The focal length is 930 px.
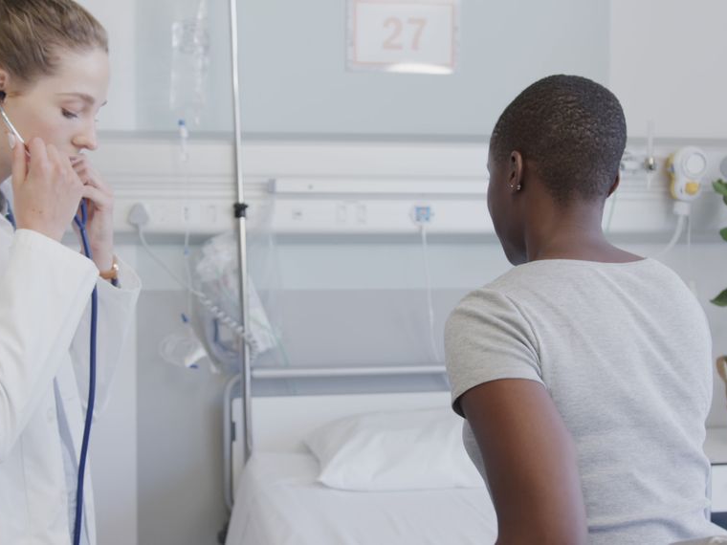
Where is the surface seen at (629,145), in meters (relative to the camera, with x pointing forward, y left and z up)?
(2.75, -0.79, 0.37)

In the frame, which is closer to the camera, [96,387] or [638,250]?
[96,387]

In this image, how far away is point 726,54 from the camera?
2.90m

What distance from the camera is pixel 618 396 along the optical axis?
0.90 meters

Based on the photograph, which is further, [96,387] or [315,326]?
[315,326]

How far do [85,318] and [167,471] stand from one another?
1.22 m

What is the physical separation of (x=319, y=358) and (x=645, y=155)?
113 centimetres

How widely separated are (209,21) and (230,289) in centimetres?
77

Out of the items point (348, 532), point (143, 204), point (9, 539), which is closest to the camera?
point (9, 539)

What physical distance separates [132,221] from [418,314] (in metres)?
0.88

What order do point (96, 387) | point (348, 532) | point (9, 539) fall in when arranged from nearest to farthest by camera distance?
point (9, 539), point (96, 387), point (348, 532)

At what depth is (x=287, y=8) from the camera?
2.72m

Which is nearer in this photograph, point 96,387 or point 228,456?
point 96,387

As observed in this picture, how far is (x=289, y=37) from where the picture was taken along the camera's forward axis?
107 inches

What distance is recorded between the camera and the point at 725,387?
111 inches

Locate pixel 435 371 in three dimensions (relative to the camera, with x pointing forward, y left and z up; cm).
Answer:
(274, -21, -29)

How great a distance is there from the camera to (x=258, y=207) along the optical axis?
2639 mm

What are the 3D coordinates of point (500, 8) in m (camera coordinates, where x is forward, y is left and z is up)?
(2.81, -0.41, 0.80)

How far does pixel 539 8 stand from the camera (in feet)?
9.27

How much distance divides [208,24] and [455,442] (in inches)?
53.8

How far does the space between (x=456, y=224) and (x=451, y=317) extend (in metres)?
1.79

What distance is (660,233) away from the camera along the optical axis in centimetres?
285

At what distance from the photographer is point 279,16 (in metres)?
2.72
